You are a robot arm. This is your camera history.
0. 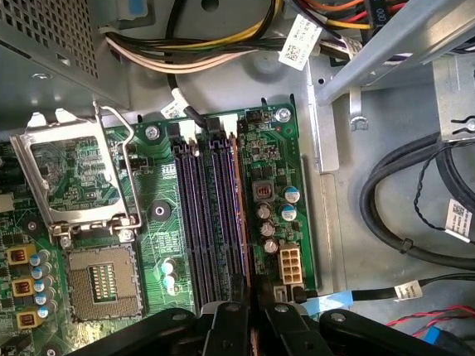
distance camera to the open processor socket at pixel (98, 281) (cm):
18.3
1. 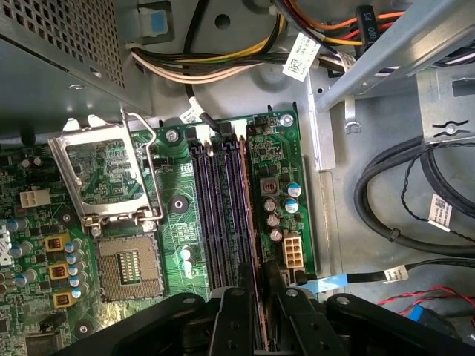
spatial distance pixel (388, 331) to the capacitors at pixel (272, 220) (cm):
9.0
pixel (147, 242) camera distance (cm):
18.8
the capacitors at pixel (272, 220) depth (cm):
17.3
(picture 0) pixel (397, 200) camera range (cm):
19.5
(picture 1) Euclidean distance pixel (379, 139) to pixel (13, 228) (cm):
24.4
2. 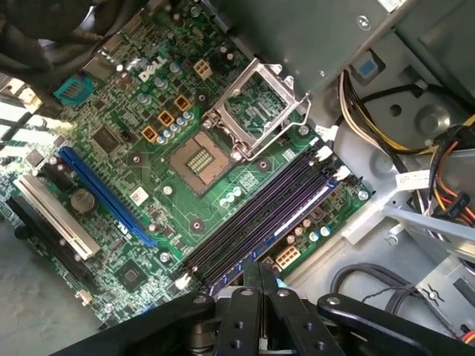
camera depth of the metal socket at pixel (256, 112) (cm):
24.3
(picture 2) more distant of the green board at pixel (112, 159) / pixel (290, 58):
green board at pixel (112, 159)
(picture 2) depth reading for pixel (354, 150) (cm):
25.1
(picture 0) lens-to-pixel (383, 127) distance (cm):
19.3
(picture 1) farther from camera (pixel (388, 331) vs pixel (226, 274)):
pixel (226, 274)
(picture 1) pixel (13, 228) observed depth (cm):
18.4
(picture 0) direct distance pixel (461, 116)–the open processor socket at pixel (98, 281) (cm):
19.7
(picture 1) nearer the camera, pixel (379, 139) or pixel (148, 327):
pixel (148, 327)
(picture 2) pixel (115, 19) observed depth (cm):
19.0
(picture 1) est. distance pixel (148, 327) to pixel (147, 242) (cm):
10.2
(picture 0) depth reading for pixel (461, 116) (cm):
13.7
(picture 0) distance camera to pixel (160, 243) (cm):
18.3
